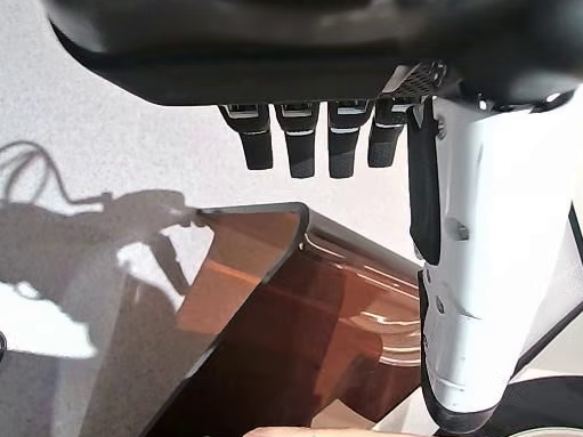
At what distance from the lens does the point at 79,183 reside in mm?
501

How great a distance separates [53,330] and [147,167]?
23.4 cm

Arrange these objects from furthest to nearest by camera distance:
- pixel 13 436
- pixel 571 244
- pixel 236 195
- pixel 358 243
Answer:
1. pixel 571 244
2. pixel 236 195
3. pixel 13 436
4. pixel 358 243

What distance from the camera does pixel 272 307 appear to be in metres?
0.316

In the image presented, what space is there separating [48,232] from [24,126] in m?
0.135

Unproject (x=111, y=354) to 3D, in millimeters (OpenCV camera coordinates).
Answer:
(-228, 172, 500)

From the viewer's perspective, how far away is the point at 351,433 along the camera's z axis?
0.230 meters

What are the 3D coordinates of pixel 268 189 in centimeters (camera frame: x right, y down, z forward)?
(-4.0, -5.2, 65.9)

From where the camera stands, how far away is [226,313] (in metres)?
0.576

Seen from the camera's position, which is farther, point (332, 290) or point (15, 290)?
point (15, 290)

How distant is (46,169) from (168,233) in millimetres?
167

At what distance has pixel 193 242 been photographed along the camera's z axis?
571mm

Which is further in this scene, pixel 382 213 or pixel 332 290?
pixel 382 213

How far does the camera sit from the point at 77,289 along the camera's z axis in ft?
1.602

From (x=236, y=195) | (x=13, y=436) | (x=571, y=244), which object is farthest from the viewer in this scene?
(x=571, y=244)

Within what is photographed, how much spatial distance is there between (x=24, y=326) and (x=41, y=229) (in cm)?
11.3

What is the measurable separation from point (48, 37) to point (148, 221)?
27.6 cm

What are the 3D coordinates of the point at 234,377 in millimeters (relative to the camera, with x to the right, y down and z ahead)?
(-51, 143, 348)

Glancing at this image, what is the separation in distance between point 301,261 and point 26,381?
38.2 cm

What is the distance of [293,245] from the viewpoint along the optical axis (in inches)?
11.13

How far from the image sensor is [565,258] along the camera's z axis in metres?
1.180

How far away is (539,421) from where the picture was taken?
1.325ft
